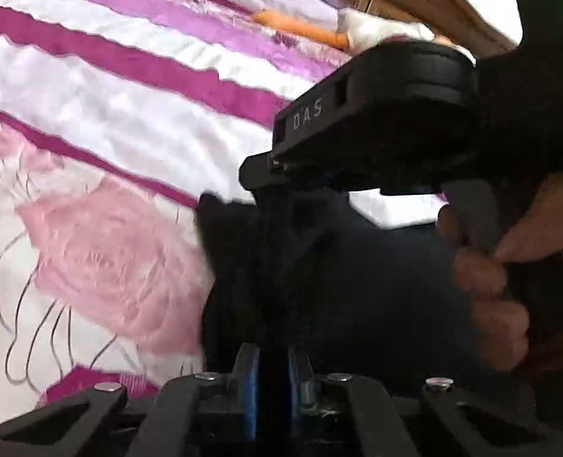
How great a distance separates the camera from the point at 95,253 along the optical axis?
207mm

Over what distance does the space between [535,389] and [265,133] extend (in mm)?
374

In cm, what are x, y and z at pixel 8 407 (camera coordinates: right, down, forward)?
(-9.2, 5.9, 12.4)

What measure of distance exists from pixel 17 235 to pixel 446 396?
18.6 cm

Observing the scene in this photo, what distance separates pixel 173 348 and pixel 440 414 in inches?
5.09

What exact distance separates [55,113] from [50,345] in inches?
8.82

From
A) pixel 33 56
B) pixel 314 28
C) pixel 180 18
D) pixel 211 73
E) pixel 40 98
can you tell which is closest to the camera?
pixel 40 98

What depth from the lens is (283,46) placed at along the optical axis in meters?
1.230

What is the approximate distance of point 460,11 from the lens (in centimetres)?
189.8

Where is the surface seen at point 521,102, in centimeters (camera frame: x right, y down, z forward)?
(6.1, -3.3, 10.2)

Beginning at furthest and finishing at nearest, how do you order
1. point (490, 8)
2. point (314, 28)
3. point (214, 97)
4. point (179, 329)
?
point (490, 8) > point (314, 28) > point (214, 97) > point (179, 329)

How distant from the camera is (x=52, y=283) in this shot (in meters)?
0.175

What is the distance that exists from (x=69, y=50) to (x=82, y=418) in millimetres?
511

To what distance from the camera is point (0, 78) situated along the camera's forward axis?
32.9cm

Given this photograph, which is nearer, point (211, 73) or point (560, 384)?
point (560, 384)

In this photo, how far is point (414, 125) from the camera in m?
0.116

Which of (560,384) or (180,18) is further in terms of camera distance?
(180,18)

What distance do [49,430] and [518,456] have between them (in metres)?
0.088

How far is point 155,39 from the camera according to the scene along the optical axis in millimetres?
698

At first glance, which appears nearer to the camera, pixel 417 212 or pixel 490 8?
pixel 417 212

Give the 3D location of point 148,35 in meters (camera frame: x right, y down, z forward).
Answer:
(-0.226, -0.333, 0.710)

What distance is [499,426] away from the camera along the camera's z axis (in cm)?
7.7

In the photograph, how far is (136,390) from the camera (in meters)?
0.156
